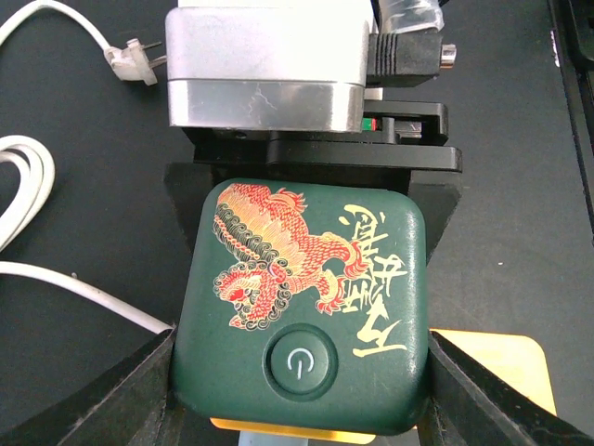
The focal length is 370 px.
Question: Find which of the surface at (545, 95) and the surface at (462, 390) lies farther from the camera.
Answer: surface at (545, 95)

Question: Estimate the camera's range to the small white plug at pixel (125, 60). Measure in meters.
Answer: 0.280

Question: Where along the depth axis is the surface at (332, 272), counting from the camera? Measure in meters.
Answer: 0.085

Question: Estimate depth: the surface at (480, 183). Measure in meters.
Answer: 0.262

